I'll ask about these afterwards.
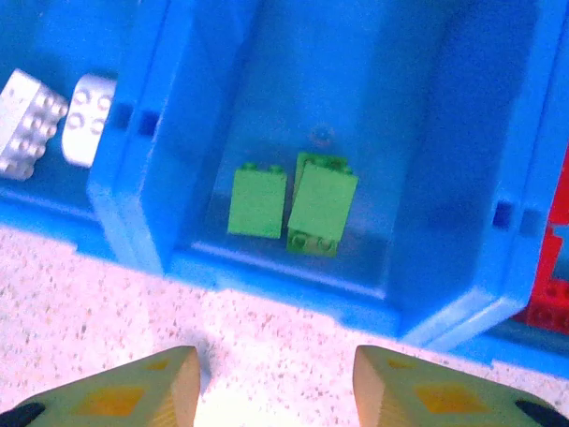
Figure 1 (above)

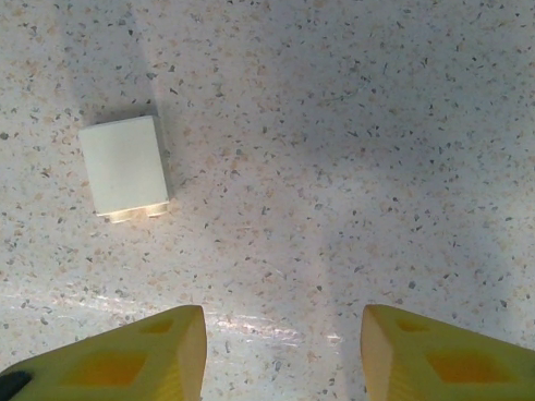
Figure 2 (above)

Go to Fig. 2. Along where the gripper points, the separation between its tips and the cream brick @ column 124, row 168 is 93 millimetres.
